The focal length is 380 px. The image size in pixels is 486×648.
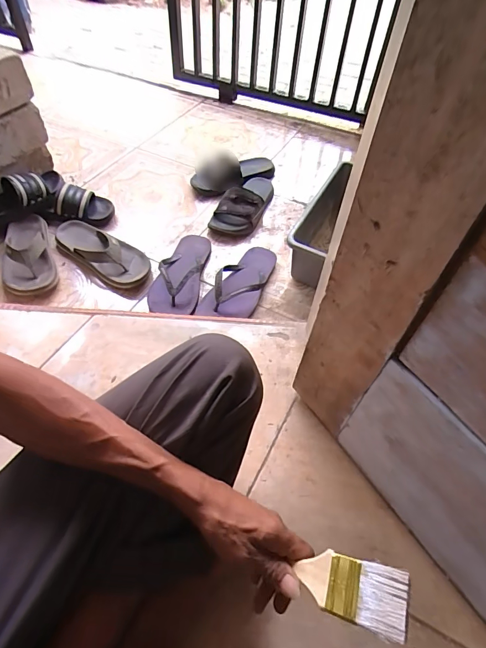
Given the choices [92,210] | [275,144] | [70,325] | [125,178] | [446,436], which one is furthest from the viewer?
[275,144]

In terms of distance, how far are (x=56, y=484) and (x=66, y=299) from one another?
0.565 m

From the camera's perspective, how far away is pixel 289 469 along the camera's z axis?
21.97 inches

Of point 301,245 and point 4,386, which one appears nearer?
point 4,386

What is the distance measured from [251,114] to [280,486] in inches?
52.59

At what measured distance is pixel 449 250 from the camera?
0.297 m

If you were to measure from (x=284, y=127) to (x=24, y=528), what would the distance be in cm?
139.4

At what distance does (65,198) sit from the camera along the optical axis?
3.242 feet

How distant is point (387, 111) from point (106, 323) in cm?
58.5

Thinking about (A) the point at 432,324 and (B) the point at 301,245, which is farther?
(B) the point at 301,245

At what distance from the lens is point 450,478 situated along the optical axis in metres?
0.399

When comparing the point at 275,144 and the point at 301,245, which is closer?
the point at 301,245

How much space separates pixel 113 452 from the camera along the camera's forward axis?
1.155ft

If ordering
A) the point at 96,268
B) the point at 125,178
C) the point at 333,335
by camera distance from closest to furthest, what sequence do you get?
1. the point at 333,335
2. the point at 96,268
3. the point at 125,178

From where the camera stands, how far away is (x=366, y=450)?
20.30 inches

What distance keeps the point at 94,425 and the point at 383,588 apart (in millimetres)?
285

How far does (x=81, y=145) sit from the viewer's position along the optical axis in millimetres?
1296

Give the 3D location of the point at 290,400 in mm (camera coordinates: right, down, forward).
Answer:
(79, 126, 625)

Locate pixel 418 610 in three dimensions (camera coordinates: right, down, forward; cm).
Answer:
(21.5, 35.0, 46.4)

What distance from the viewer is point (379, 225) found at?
339 millimetres

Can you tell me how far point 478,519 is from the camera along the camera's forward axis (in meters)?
0.394

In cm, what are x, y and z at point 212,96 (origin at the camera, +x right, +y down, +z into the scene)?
(-12.4, -91.5, 152.7)

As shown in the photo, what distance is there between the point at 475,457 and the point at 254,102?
56.87 inches
